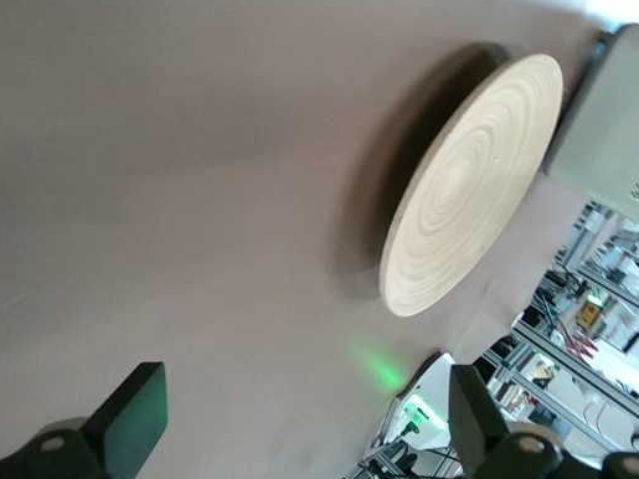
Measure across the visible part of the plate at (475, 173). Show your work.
Real size: about 28.8 cm
Edges: (387, 305), (552, 58)
Size in pixels = sqrt((552 - 387)^2 + (305 - 58)^2) = 297 px
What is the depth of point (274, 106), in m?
0.29
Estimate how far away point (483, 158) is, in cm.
52.4
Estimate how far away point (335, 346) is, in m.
0.54
